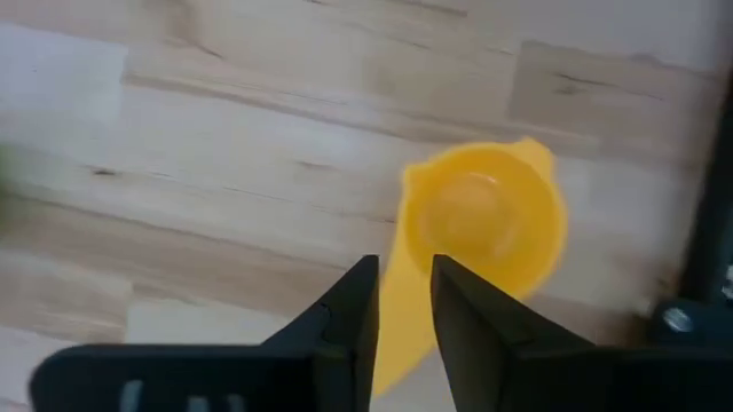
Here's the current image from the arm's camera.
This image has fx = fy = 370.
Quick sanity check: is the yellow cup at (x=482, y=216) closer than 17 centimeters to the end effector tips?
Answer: yep
